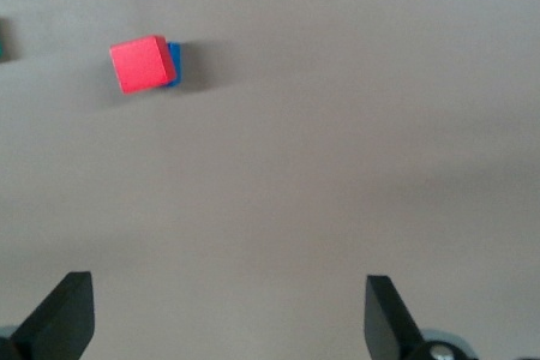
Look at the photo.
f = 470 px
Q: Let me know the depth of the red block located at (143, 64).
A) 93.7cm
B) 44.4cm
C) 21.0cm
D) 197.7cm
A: B) 44.4cm
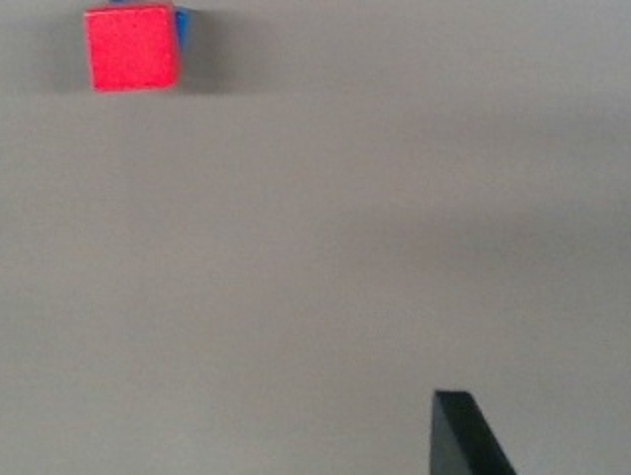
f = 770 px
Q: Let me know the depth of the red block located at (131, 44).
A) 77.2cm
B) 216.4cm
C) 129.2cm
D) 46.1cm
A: D) 46.1cm
